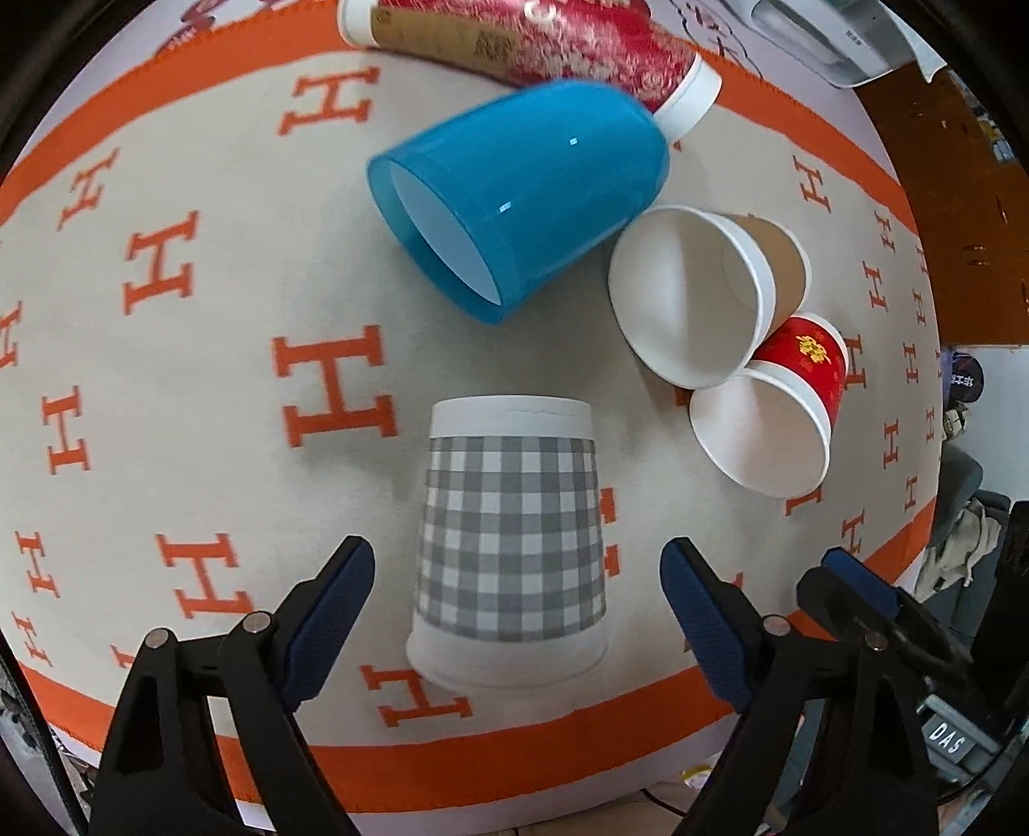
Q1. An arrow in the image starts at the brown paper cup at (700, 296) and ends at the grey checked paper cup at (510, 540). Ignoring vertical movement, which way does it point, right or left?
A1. left

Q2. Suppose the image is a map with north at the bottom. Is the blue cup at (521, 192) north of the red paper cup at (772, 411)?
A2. no

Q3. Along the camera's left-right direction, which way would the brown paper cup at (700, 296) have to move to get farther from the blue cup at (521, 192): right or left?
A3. right

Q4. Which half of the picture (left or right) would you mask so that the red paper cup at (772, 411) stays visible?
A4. left

